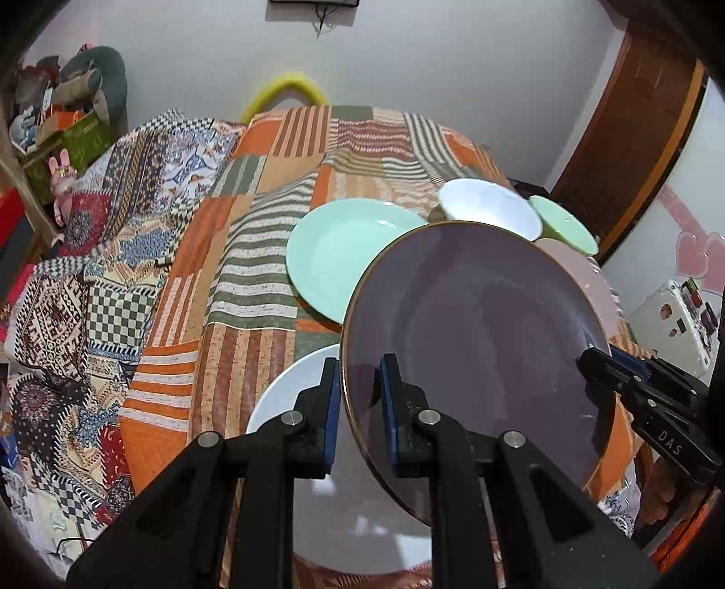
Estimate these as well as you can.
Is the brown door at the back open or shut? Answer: It looks shut
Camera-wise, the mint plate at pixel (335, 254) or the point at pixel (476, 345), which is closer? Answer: The point at pixel (476, 345)
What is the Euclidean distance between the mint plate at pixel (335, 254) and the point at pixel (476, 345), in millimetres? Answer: 192 millimetres
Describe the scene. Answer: A black gripper is in front of a surface covered with patterned patchwork fabric, where several plates and bowls in dark, white, mint and pinkish colours are laid out. A second black gripper reaches in from the right at the edge of the dark plate. Behind are a pale wall, a brown door and a pile of assorted items in the left corner.
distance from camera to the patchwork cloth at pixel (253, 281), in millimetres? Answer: 269 millimetres
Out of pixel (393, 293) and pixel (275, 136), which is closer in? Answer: Pixel (393, 293)
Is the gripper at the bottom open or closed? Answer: Partly open
